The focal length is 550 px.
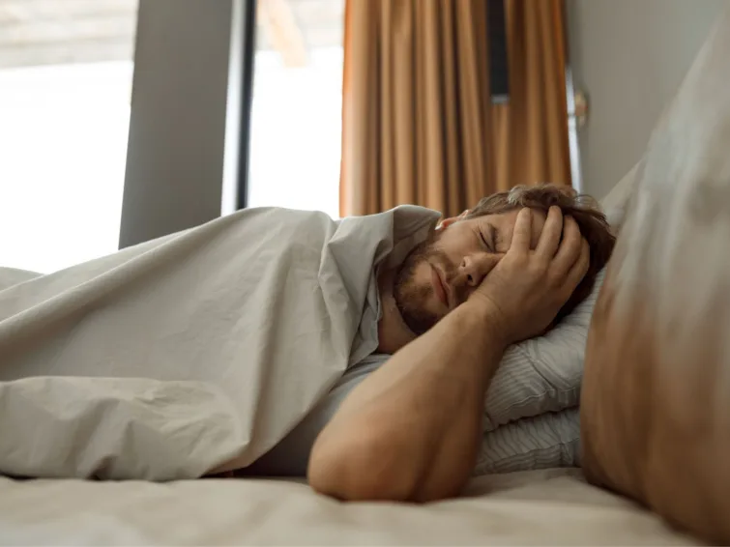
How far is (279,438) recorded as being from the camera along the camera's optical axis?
2.28 feet

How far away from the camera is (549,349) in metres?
0.73

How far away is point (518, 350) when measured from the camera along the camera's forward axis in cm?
75

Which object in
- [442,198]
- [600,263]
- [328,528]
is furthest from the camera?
[442,198]

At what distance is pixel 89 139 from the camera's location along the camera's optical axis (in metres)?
2.06

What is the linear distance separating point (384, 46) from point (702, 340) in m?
1.81

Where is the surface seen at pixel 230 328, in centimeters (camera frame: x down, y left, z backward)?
(8, 20, -81)

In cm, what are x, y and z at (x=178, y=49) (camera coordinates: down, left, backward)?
(-74, 62, -183)

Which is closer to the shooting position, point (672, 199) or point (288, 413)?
point (672, 199)

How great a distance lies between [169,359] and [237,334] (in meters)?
0.10

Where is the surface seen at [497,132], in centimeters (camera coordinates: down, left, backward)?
(-48, -45, -187)

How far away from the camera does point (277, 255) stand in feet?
2.87

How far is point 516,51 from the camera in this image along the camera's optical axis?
195cm

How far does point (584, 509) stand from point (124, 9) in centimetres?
242

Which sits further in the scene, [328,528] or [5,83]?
[5,83]

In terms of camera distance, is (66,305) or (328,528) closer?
(328,528)

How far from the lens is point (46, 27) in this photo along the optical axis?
2228mm

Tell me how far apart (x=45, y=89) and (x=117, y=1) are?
1.46ft

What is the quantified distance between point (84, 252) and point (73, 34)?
0.92 meters

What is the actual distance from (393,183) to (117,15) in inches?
52.2

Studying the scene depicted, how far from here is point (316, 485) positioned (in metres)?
0.52

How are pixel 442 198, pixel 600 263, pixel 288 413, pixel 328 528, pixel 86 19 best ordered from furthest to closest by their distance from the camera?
pixel 86 19 → pixel 442 198 → pixel 600 263 → pixel 288 413 → pixel 328 528

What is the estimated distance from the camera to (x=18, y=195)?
2095mm
